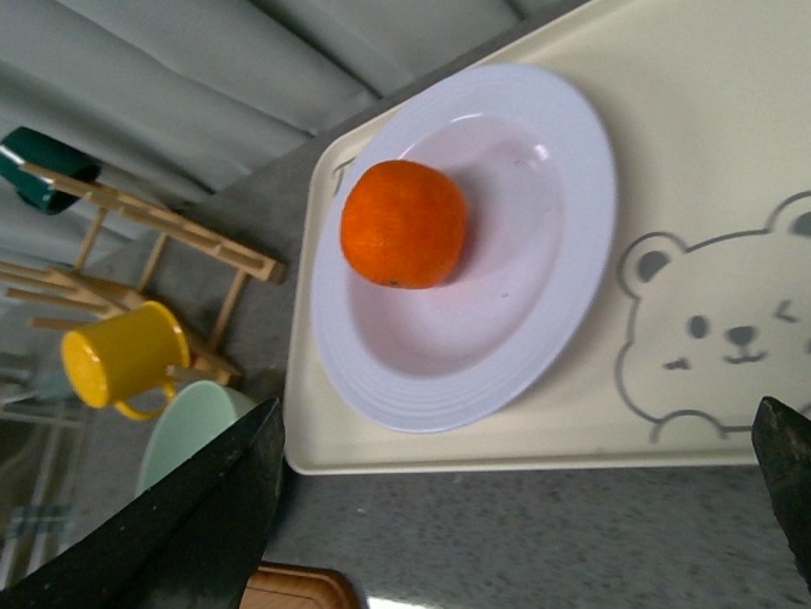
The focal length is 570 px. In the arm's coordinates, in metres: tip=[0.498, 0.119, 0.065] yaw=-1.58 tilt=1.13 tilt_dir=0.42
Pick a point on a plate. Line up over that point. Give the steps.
Plate: at (432, 360)
Going straight down, the gripper lands at: (771, 493)
Offset right in the picture ~ -0.166 m
Offset up in the picture ~ 0.081 m
Picture right, in the arm's axes = (cos(yaw), sin(yaw)) = (cos(-1.58), sin(-1.58)) = (-0.009, -1.000)
Picture up, in the arm's axes = (-sin(yaw), cos(yaw)) = (1.000, -0.009)
Move = offset right * picture right + offset up * picture up = -0.166 * (-0.009, -1.000) + 0.081 * (1.000, -0.009) = (0.082, 0.165) m
New position = tip + move = (0.498, 0.119) + (0.082, 0.165) = (0.580, 0.284) m
Distance to move = sqrt(0.082**2 + 0.165**2) = 0.184 m
Lined up already (within 0.02 m)? 0.184 >= 0.02, so no
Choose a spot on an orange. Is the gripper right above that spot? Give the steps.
Orange: at (406, 212)
Going straight down, the gripper lands at: (771, 493)
Offset right in the picture ~ -0.135 m
Offset up in the picture ~ 0.144 m
Picture right, in the arm's axes = (cos(yaw), sin(yaw)) = (cos(-1.58), sin(-1.58)) = (-0.009, -1.000)
Picture up, in the arm's axes = (-sin(yaw), cos(yaw)) = (1.000, -0.009)
Move = offset right * picture right + offset up * picture up = -0.135 * (-0.009, -1.000) + 0.144 * (1.000, -0.009) = (0.145, 0.134) m
New position = tip + move = (0.498, 0.119) + (0.145, 0.134) = (0.643, 0.253) m
Distance to move = sqrt(0.145**2 + 0.134**2) = 0.197 m
Lined up (within 0.02 m)? 0.197 >= 0.02, so no
